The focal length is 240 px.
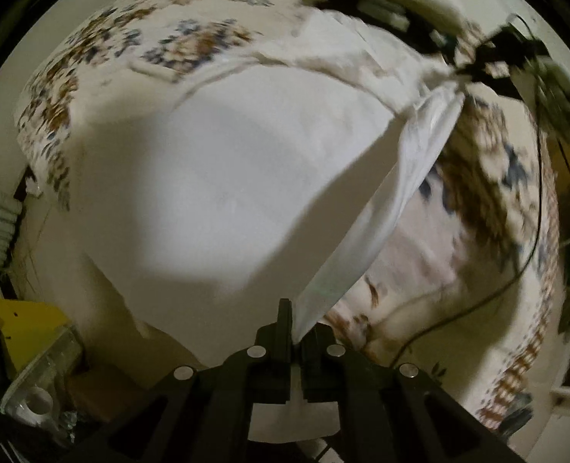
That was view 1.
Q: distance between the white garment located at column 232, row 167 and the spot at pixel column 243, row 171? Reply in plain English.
approx 12 mm
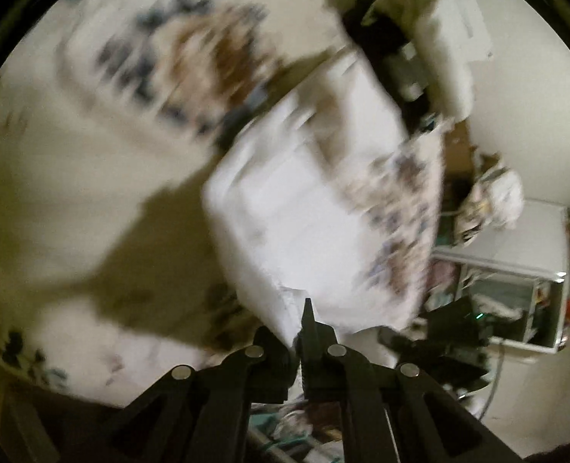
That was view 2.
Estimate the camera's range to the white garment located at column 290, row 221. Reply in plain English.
211 mm from the camera.
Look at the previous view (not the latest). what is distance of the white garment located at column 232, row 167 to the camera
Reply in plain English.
224 mm from the camera.
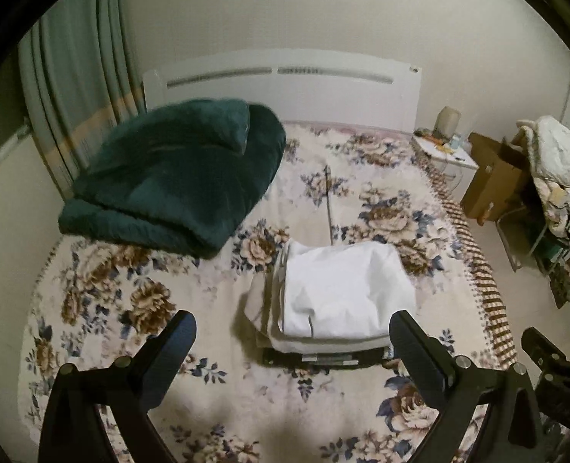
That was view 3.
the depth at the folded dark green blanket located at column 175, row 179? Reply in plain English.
It's roughly 662 mm from the lens.
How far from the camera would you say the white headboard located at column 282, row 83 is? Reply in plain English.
Estimated at 1197 mm.
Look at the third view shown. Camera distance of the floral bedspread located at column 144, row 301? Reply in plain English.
That's 540 mm.
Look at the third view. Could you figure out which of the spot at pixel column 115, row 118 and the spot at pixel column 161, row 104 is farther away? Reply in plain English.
the spot at pixel column 161, row 104
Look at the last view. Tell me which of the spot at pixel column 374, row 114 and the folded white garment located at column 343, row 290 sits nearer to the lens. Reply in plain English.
Closer: the folded white garment located at column 343, row 290
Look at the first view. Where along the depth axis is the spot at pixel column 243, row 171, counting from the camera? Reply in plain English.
223 mm or so.
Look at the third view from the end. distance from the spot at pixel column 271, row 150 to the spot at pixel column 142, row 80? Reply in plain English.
Straight line: 258 mm.
